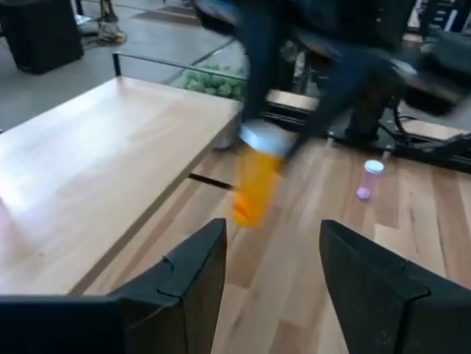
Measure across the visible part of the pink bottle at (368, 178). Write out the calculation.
Physical size ~ 6.6 cm
Opposite edges: (359, 198), (377, 160)
Size in the image = sqrt((377 - 359)**2 + (198 - 160)**2) = 42 px
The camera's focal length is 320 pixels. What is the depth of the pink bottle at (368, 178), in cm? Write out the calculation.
Distance from the camera = focal length * physical size / size in the image = 320 * 6.6 / 42 = 50.3 cm
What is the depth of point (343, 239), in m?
0.088
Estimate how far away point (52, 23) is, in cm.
285.7
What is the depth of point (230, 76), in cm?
50.8
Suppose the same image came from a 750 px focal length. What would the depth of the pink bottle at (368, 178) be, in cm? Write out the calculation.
Distance from the camera = focal length * physical size / size in the image = 750 * 6.6 / 42 = 117.9 cm
